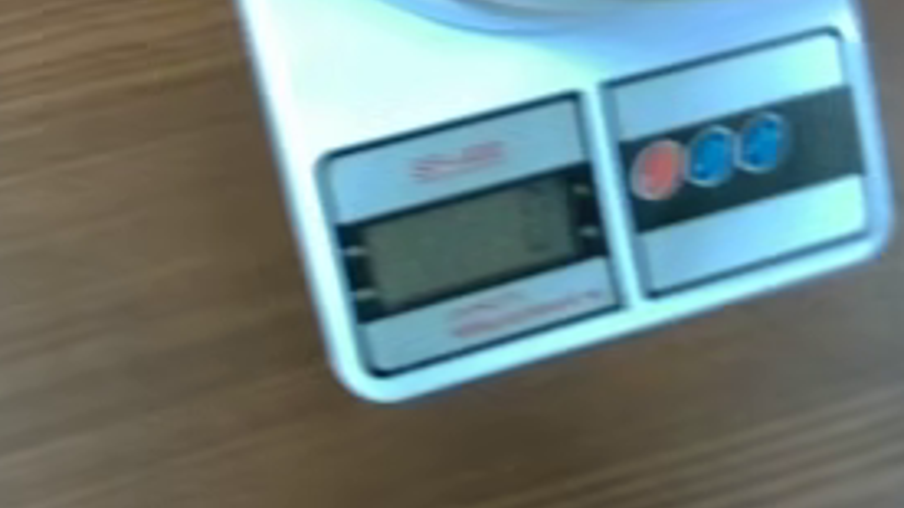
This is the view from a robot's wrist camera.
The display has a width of 21 mm.
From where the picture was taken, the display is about 257 mm away.
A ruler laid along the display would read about 51 mm.
